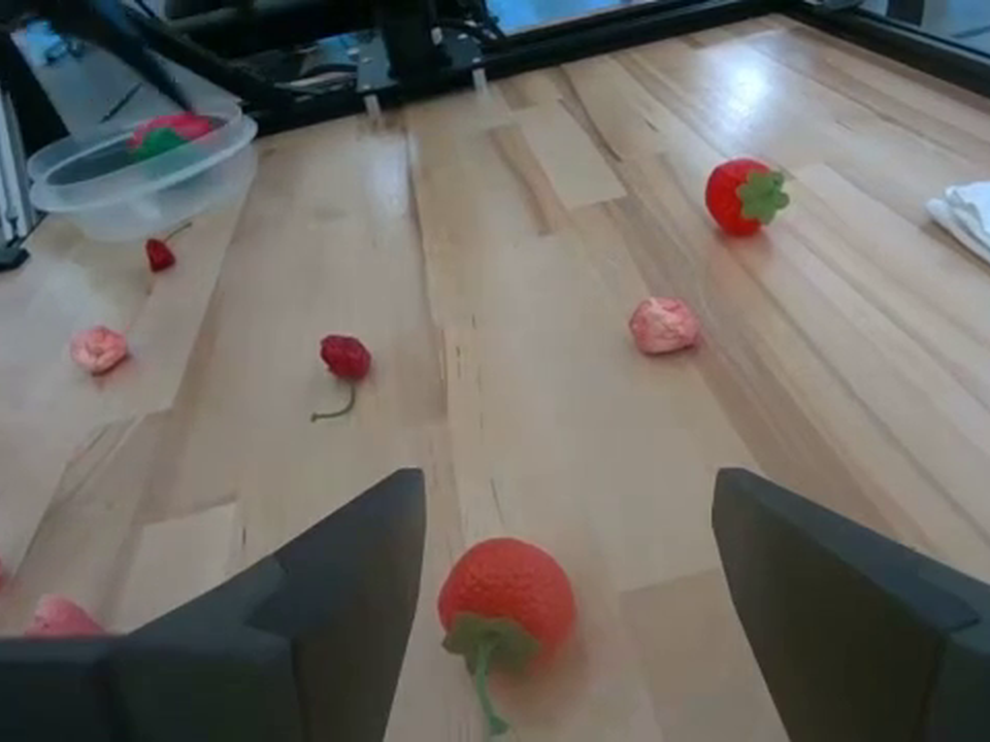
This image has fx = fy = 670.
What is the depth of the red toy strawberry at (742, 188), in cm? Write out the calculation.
Physical size ≈ 3.8 cm
Edges: (723, 165), (768, 221)
Size in pixels = √((768 - 723)² + (221 - 165)²) = 72 px
Distance from the camera = focal length · physical size / size in pixels = 670 · 3.8 / 72 = 35.4 cm
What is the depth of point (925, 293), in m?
0.298
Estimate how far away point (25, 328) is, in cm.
43.8
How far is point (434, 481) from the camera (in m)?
0.267
